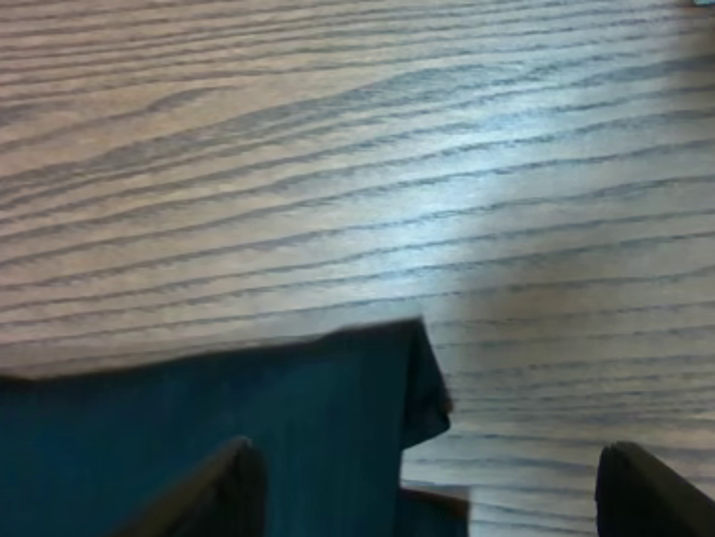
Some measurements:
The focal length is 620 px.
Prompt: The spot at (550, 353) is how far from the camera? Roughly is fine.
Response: Roughly 0.20 m from the viewpoint.

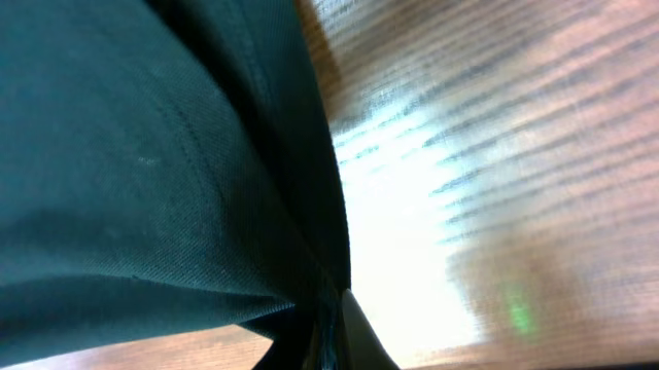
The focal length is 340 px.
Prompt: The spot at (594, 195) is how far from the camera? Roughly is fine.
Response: Roughly 0.13 m from the viewpoint.

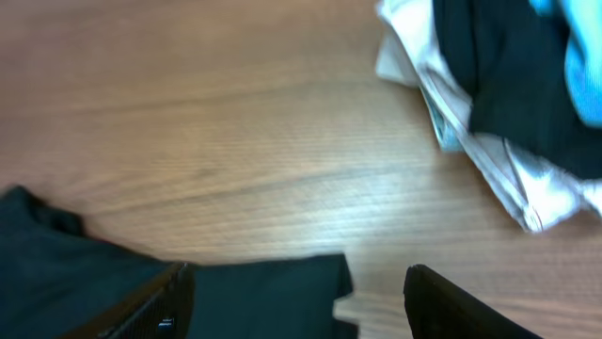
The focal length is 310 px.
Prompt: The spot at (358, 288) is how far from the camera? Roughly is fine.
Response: Roughly 0.29 m from the viewpoint.

